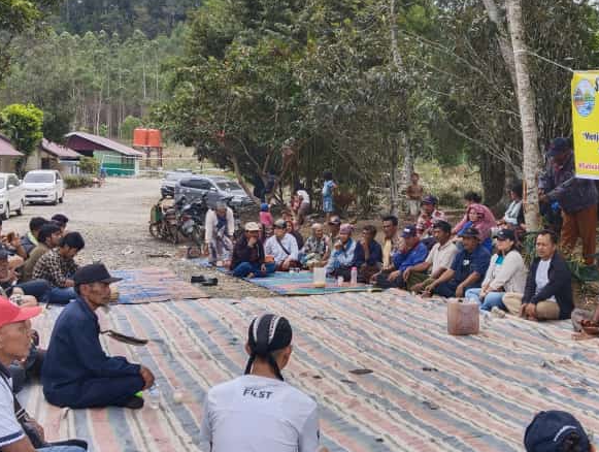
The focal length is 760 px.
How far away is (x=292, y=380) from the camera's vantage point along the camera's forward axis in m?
6.01

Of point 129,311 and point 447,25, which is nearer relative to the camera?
point 129,311

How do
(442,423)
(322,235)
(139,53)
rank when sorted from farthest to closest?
(139,53), (322,235), (442,423)

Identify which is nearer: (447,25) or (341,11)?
(447,25)

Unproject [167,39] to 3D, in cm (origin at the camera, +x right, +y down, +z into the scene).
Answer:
(-1279, -1825, 7587)

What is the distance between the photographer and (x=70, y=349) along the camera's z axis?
5.08m

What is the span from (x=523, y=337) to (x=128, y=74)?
6511 centimetres

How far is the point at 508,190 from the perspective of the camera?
1184cm

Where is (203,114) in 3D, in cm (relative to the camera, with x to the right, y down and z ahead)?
(-244, -289, 1988)

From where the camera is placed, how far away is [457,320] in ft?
23.7

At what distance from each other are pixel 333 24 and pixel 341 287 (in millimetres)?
10251

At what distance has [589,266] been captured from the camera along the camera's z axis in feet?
29.4

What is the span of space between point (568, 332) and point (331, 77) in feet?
29.5

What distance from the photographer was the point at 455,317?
722 cm

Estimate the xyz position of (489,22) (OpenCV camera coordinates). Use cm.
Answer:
(315, -338, 1234)

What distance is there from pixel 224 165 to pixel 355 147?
1186 cm

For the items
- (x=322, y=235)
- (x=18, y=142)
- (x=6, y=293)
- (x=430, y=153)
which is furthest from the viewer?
(x=18, y=142)

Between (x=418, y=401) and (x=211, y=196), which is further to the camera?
(x=211, y=196)

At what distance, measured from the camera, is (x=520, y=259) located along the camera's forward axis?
818cm

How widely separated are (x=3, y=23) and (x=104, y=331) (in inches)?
434

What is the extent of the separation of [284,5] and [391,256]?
13.6 m

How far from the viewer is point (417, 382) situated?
5.87m

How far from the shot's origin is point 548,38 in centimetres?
1129
